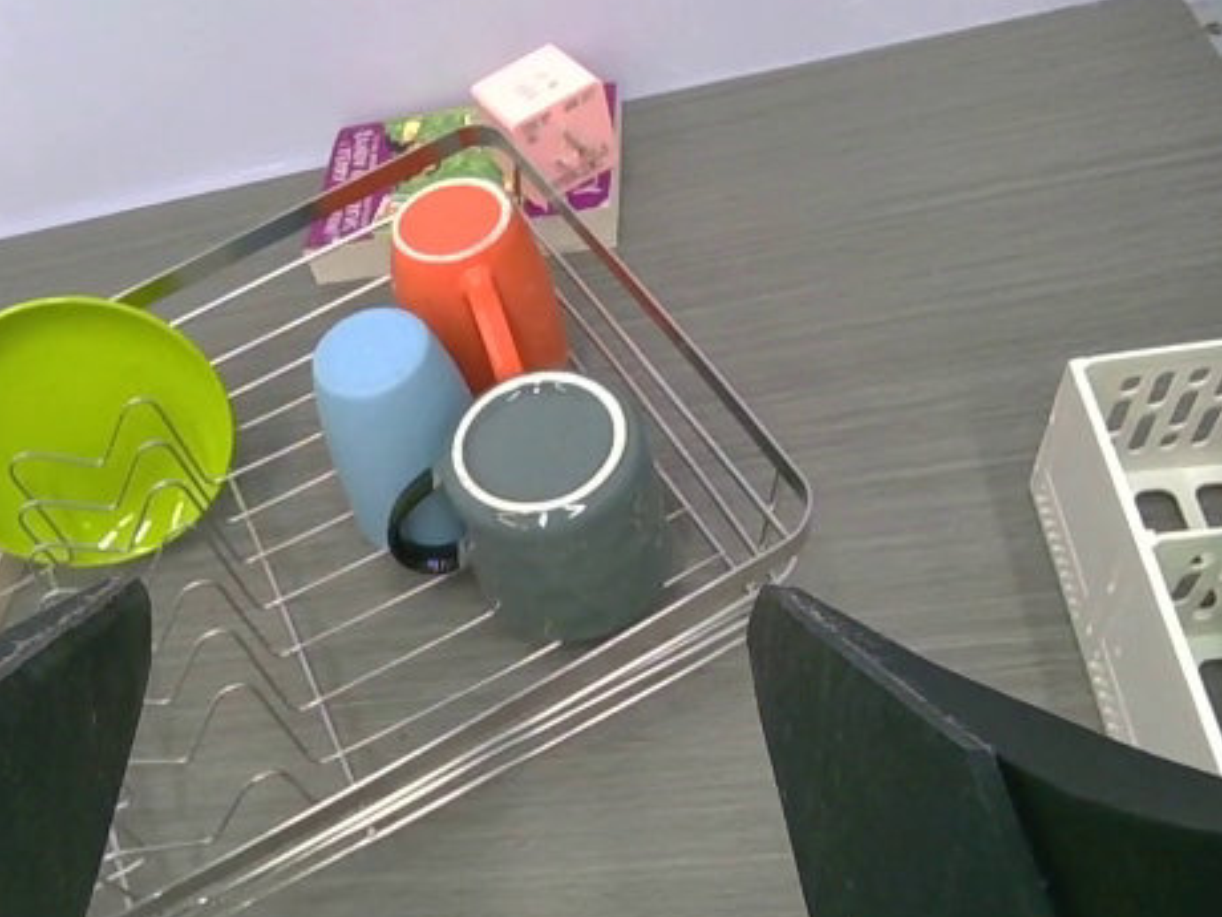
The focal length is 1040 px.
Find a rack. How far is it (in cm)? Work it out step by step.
Pixel: (333, 695)
Edges: (184, 264), (465, 791)
Span in the image = √((465 − 184)² + (791 − 264)²) = 597 px
Real span ≈ 30.0 cm
Depth = focal length × real span / span in the image = 1040 × 30.0 / 597 = 52.3 cm
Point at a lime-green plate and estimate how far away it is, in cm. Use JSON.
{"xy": [78, 429], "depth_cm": 52.7}
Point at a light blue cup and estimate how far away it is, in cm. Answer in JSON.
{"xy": [391, 394], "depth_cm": 42.9}
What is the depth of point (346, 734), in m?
0.496
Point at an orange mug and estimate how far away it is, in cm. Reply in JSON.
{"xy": [468, 264], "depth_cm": 46.4}
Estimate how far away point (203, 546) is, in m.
0.584
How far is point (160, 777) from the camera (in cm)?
51.0
